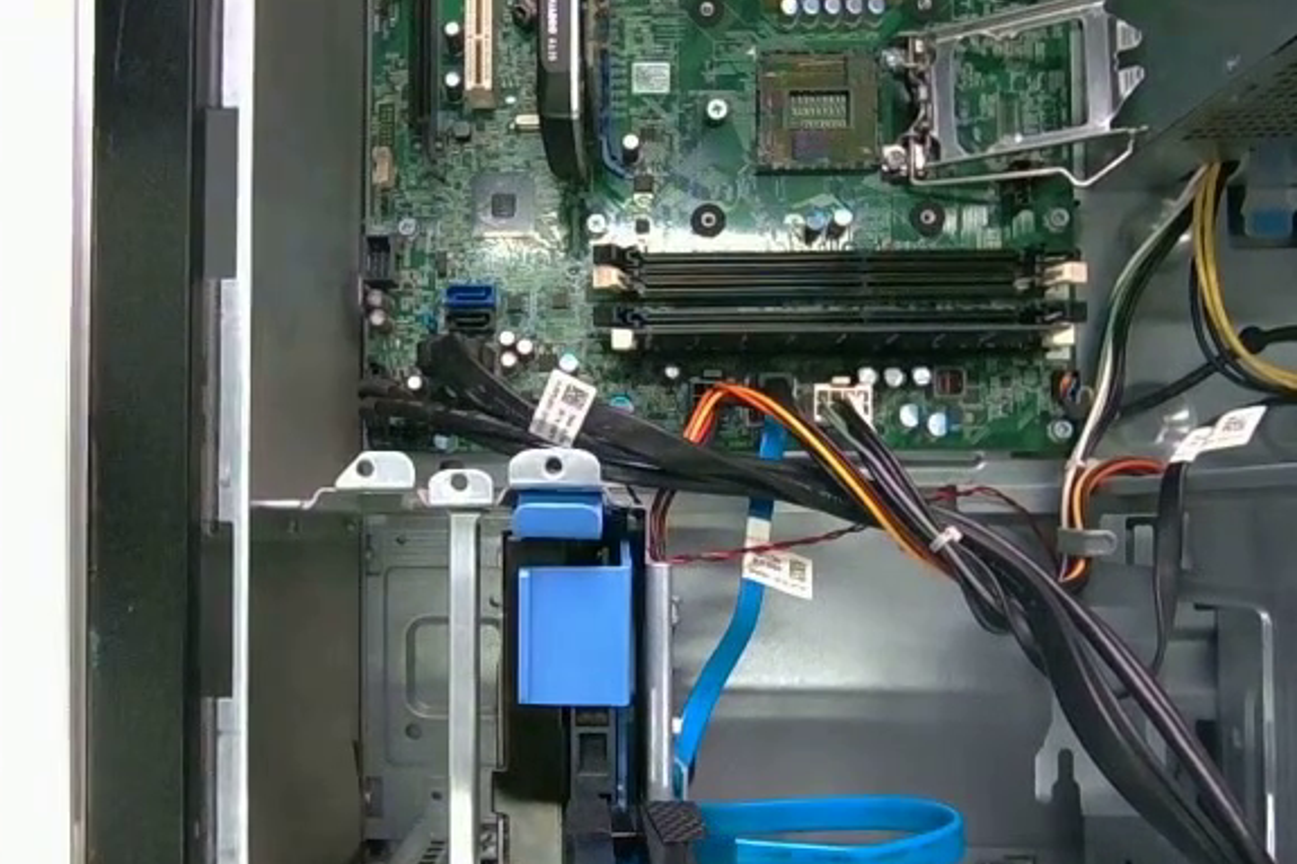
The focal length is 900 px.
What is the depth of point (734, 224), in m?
0.311
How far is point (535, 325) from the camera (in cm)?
31.2
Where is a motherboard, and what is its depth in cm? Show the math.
Location: (648, 181)
Endpoints: (368, 200), (1074, 200)
Size in pixels = 1074 - 368 = 706 px
True size: about 24.5 cm
Distance from the camera = focal length * true size / size in pixels = 900 * 24.5 / 706 = 31.2 cm
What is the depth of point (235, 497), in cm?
16.4
